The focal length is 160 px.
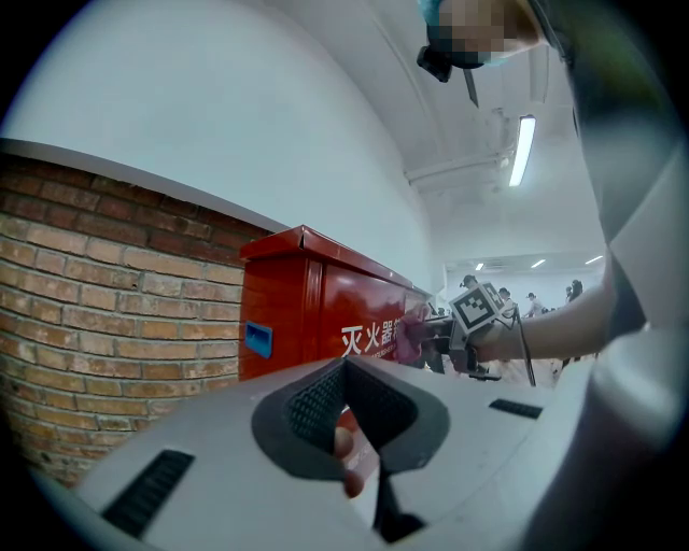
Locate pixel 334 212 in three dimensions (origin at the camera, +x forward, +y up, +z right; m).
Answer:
(0.674, 0.278, -0.040)

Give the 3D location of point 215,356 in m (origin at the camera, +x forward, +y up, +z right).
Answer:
(0.392, -0.243, -0.389)

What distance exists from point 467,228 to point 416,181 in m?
1.763

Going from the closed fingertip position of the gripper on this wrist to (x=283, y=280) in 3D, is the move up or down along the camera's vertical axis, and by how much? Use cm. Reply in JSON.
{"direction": "up", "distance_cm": 5.0}

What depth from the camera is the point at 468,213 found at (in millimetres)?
2693

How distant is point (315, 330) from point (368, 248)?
0.796 meters

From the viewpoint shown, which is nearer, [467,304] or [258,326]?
[258,326]

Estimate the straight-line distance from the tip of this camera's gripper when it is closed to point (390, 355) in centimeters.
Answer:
24.8

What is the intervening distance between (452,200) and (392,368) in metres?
3.540

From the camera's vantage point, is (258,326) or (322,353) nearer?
(322,353)

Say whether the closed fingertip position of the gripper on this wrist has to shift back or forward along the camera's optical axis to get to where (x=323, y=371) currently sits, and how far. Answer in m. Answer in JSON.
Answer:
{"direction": "back", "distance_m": 0.021}

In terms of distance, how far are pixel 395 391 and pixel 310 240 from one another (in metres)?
0.135

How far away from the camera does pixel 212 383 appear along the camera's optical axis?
366 millimetres

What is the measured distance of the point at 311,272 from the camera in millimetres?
165

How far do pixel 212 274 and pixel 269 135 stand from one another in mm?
487

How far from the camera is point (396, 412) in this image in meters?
0.063

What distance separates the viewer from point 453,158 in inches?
65.70

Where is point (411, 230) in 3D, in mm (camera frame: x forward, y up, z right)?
(1765, 535, 787)

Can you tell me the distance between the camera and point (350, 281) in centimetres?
21.5

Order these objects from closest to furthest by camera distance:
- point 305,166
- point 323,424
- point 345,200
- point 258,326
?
point 323,424 < point 258,326 < point 305,166 < point 345,200

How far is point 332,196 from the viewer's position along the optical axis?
0.667m

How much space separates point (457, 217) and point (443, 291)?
62.75 inches

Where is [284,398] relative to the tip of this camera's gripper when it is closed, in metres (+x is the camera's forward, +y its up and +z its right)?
(-0.050, 0.000, -0.034)

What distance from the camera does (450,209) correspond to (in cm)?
282.5

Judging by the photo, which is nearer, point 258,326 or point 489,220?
point 258,326

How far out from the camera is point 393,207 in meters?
1.325

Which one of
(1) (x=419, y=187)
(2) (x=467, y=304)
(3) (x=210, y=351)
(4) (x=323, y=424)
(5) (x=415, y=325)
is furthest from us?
(1) (x=419, y=187)
